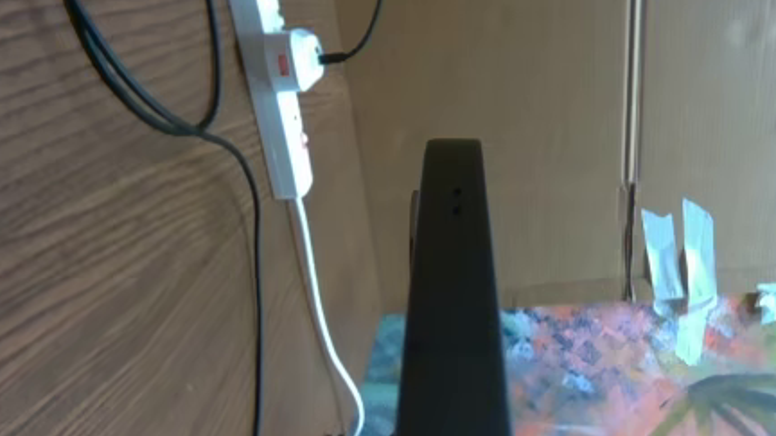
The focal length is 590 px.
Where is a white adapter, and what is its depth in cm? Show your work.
Pixel: (281, 51)
Endpoints: (249, 84), (322, 67)
Span in the image = sqrt((322 - 249)^2 + (84 - 67)^2) = 75 px
Actual span ≈ 6.5 cm
Depth = focal length * actual span / span in the image = 590 * 6.5 / 75 = 51.1 cm
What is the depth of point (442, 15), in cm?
87.5
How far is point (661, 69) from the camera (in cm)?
90.3
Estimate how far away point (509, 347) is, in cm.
111.4
